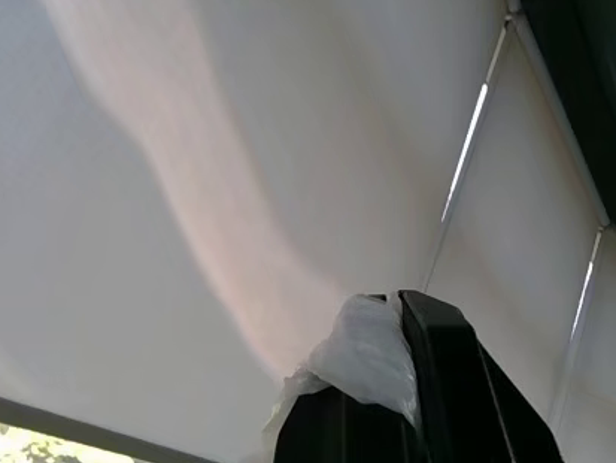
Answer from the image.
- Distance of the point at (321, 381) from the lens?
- 7.6 centimetres.
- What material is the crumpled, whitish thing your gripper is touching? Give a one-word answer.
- Plastic
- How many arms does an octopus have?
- Eight arms
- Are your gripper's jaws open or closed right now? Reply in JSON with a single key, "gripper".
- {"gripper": "closed"}
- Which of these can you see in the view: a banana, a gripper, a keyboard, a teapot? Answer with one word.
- Gripper
